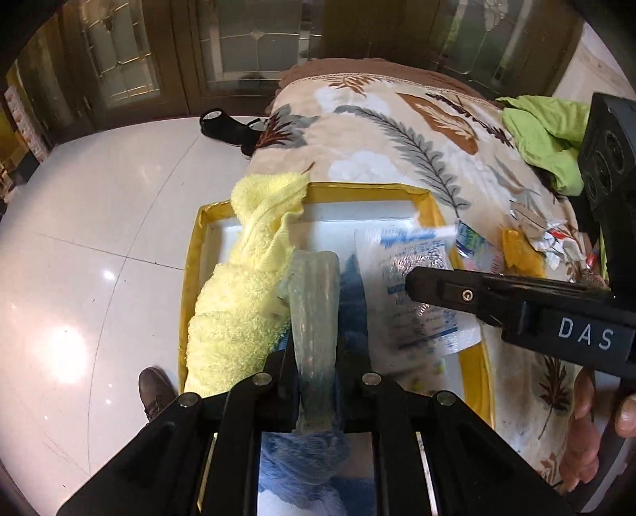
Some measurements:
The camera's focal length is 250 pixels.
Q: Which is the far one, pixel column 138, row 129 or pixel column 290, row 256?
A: pixel column 138, row 129
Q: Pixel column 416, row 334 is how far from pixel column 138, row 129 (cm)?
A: around 151.6 cm
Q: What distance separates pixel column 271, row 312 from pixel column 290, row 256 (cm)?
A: around 3.2 cm
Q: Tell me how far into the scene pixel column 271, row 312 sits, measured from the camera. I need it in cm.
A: around 12.3 cm
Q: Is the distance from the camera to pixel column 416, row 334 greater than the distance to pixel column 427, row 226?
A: no
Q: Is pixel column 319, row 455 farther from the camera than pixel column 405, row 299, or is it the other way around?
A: pixel column 405, row 299
